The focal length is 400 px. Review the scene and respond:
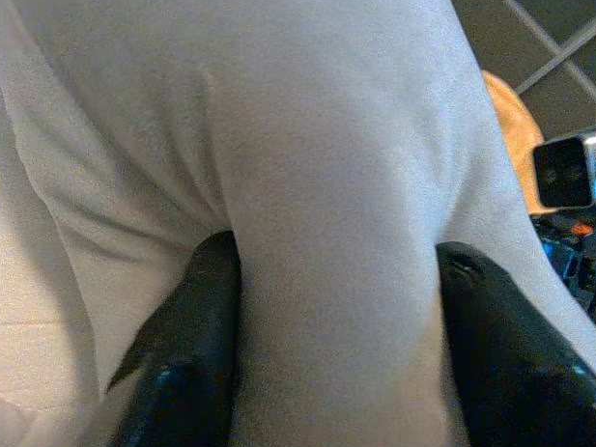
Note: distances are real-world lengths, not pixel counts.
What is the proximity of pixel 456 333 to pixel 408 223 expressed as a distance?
0.92 inches

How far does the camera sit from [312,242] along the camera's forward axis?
0.239ft

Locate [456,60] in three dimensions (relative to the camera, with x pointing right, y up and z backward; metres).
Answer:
(0.042, 0.043, -0.104)

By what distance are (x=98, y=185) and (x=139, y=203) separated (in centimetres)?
1.1

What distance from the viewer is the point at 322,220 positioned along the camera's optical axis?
0.07m

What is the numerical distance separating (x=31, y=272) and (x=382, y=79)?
121 millimetres

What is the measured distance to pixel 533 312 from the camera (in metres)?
0.07

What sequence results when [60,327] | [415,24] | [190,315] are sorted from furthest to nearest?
1. [60,327]
2. [415,24]
3. [190,315]

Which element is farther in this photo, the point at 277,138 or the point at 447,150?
the point at 447,150

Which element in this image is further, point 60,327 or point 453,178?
point 60,327

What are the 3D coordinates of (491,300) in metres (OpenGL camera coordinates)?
(0.035, -0.014, -0.071)

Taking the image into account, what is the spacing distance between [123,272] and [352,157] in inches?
2.74

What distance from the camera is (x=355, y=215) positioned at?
0.238ft

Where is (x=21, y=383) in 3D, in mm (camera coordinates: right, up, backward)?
(-80, -47, -115)

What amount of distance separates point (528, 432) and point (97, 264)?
10.4cm

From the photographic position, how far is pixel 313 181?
0.07 metres

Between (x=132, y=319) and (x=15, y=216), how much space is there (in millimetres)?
62

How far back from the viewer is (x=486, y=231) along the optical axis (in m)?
0.10

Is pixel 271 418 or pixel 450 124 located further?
pixel 450 124

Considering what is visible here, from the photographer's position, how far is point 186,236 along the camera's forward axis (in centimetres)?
9.9

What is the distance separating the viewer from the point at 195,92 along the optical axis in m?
0.08

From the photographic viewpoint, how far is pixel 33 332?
12.0 centimetres

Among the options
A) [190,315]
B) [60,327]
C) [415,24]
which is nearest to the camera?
[190,315]
